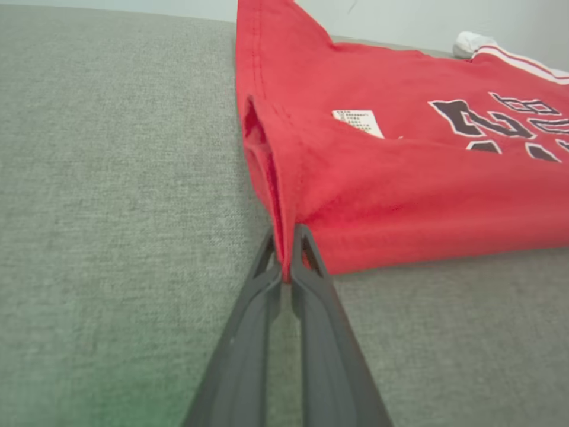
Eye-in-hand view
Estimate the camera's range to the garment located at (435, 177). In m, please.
0.15 meters

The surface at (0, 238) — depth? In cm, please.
10 centimeters

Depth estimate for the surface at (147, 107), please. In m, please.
0.16 meters

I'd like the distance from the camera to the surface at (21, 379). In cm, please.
8 centimeters

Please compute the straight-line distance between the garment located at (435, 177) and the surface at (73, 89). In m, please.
0.21 meters

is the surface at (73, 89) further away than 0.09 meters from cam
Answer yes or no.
yes

